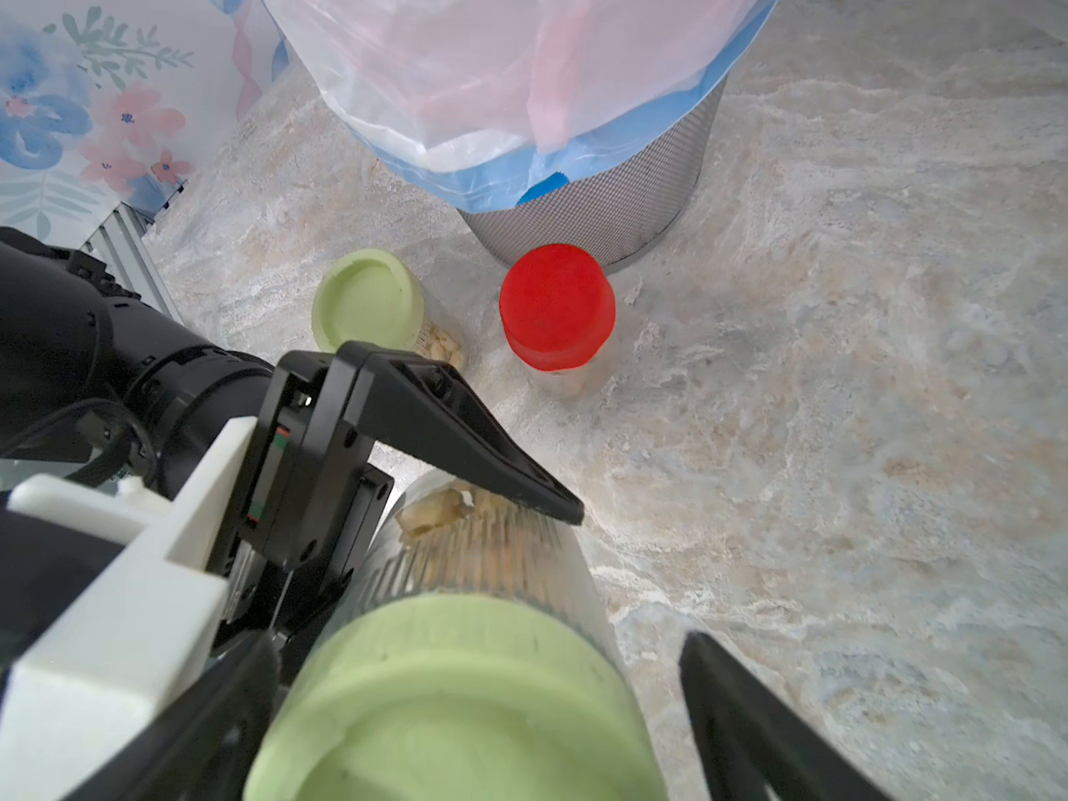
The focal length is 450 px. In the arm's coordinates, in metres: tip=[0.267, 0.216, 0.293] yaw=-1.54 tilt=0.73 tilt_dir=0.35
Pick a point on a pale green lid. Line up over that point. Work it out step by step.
Pale green lid: at (457, 698)
Going straight down, the gripper lands at: (487, 656)
Offset right in the image ≈ 0.000 m
Offset up in the image ≈ -0.001 m
Image right, in the arm's axes = (cos(yaw), sin(yaw)) = (cos(-1.54), sin(-1.54)) = (0.031, -1.000)
Image up, in the arm's axes = (-sin(yaw), cos(yaw)) = (1.000, 0.031)
Move = offset right * image right + offset up * image up = 0.000 * (0.031, -1.000) + (-0.001) * (1.000, 0.031) = (-0.001, 0.000) m
Target = tip + move = (0.267, 0.216) + (-0.001, 0.000) = (0.266, 0.216) m
Distance to move = sqrt((-0.001)^2 + 0.000^2) = 0.001 m
Lined up to begin with (within 0.02 m)? 0.001 < 0.02, so yes
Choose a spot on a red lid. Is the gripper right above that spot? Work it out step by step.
Red lid: at (555, 295)
Going straight down, the gripper lands at: (487, 656)
Offset right in the image ≈ -0.003 m
Offset up in the image ≈ 0.145 m
Image right, in the arm's axes = (cos(yaw), sin(yaw)) = (cos(-1.54), sin(-1.54)) = (0.031, -1.000)
Image up, in the arm's axes = (-sin(yaw), cos(yaw)) = (1.000, 0.031)
Move = offset right * image right + offset up * image up = -0.003 * (0.031, -1.000) + 0.145 * (1.000, 0.031) = (0.145, 0.007) m
Target = tip + move = (0.267, 0.216) + (0.145, 0.007) = (0.412, 0.223) m
Distance to move = sqrt(0.145^2 + 0.007^2) = 0.145 m
Lined up (within 0.02 m)? 0.145 >= 0.02, so no
